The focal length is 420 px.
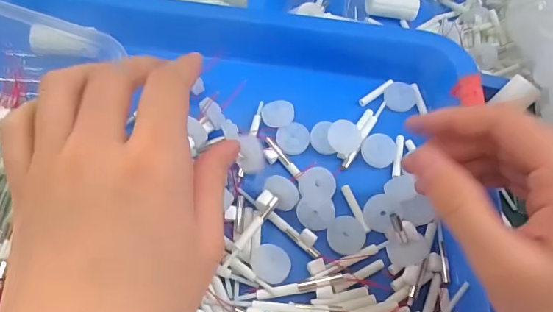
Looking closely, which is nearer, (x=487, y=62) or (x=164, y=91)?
(x=164, y=91)

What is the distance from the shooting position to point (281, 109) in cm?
27.2

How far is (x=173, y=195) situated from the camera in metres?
0.142

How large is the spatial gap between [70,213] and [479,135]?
0.527 ft

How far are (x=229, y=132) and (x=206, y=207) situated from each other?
9.3 centimetres

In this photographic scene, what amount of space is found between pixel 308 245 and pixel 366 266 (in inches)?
1.30

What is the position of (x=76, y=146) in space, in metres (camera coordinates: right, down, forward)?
(-0.068, -0.003, 0.144)

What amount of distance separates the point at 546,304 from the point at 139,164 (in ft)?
0.482

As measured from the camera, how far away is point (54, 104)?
158mm

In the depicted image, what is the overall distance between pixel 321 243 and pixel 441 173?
3.31 inches

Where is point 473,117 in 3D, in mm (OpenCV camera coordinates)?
(84, -17, 182)

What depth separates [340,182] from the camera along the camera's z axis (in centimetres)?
25.8

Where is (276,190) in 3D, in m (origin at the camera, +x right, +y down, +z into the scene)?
(0.000, 0.020, 0.238)

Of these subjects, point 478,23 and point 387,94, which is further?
point 478,23

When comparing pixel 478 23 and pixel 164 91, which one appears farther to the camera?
pixel 478 23

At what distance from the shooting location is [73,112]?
0.157 meters

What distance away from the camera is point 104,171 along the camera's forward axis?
138 mm

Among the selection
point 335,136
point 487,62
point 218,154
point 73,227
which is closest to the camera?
point 73,227

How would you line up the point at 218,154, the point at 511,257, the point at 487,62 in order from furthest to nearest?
the point at 487,62 > the point at 218,154 > the point at 511,257

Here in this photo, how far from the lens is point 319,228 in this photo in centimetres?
23.6

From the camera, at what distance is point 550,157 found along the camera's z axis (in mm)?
157

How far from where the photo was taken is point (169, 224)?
14.0 centimetres
